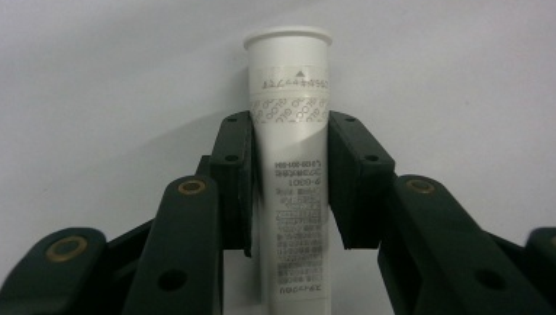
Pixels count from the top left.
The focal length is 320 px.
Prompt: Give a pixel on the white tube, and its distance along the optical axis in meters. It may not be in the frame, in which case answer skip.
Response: (x=289, y=124), 0.09 meters

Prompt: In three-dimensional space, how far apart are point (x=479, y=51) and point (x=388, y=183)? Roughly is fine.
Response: ~0.09 meters

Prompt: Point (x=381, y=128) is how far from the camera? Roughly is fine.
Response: About 0.12 meters.

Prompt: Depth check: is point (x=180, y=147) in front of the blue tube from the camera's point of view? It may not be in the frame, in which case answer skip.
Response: skip

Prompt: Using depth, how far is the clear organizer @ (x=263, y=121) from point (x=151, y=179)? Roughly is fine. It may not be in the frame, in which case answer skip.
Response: skip

